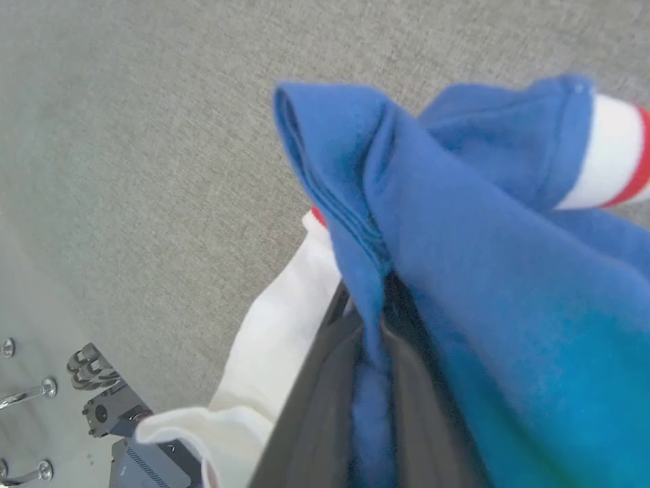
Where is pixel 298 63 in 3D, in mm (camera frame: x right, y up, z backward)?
(-10, 67, -126)

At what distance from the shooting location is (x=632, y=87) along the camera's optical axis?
0.272 feet

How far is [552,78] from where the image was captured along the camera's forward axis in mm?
91

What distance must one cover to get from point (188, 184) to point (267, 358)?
0.274 feet

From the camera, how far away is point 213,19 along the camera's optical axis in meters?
0.144

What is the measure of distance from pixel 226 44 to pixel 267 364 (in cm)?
12.7

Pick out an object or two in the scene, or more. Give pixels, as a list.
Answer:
- jersey (501, 271)

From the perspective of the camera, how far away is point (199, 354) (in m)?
0.152

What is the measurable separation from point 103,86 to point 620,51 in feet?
0.713

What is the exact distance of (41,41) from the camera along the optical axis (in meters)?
0.203

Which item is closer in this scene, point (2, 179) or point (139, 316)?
point (139, 316)

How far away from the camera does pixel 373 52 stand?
113mm

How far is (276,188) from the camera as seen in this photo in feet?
0.427

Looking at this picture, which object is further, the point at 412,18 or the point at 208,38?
the point at 208,38

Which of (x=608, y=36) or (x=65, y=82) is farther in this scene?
(x=65, y=82)

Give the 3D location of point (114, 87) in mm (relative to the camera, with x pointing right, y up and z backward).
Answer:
(-104, 77, -172)

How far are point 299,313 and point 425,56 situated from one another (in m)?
0.094

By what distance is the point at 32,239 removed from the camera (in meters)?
0.214
